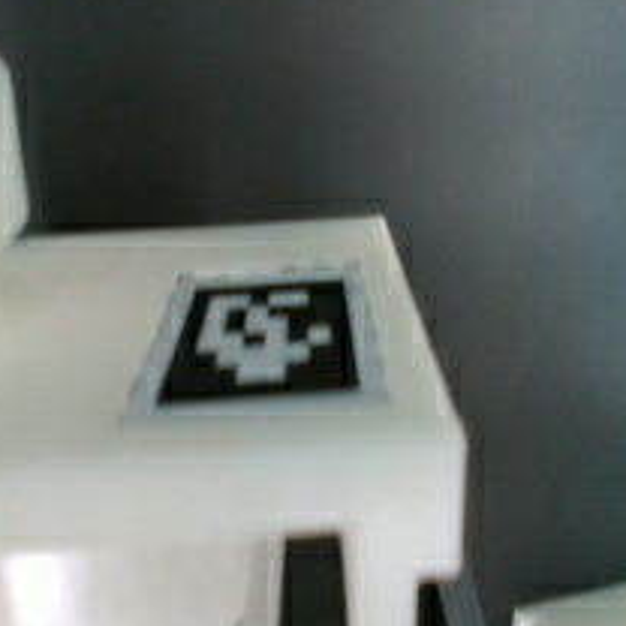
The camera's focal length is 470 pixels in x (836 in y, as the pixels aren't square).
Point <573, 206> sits 0.138 metres from the camera.
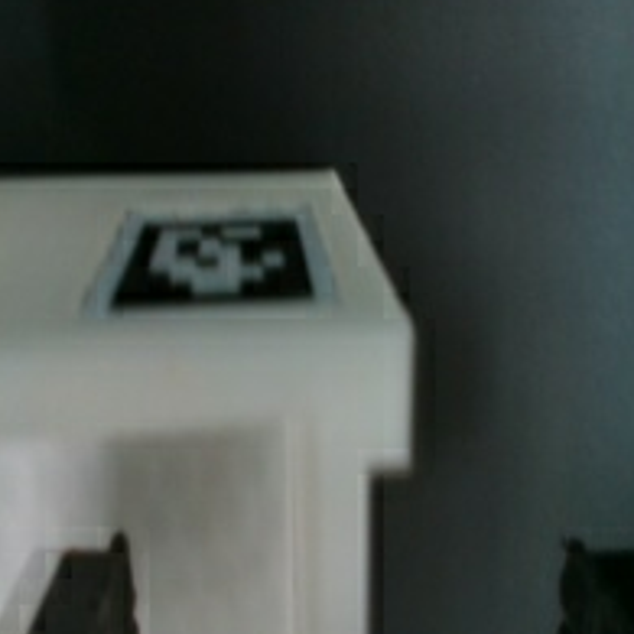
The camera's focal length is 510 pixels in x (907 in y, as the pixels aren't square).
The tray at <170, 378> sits 0.042 metres from the camera.
